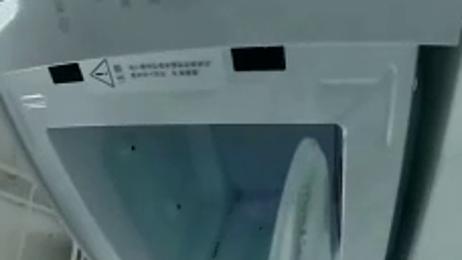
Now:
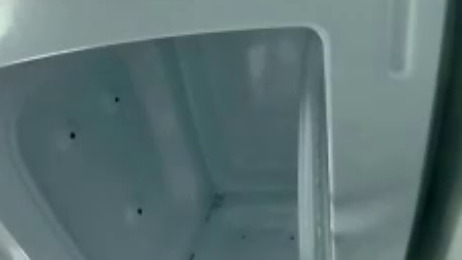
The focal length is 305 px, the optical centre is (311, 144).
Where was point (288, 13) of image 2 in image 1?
[325, 117]
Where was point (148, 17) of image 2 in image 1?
[247, 113]
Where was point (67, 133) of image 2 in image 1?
[129, 146]
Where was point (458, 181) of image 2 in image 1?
[421, 201]
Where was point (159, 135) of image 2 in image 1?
[192, 141]
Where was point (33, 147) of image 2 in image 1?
[111, 161]
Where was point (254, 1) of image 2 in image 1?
[308, 112]
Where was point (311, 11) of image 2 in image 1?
[337, 116]
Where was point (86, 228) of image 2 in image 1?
[144, 221]
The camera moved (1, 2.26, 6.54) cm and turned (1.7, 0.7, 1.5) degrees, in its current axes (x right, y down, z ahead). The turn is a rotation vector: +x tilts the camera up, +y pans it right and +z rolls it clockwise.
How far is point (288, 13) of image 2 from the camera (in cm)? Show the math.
Match in image 1: (325, 117)
Lens distortion: too large to triangulate
Estimated depth: about 6.6 cm
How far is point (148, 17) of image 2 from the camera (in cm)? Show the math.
Match in image 1: (247, 113)
Lens distortion: too large to triangulate
Estimated depth: about 6.7 cm
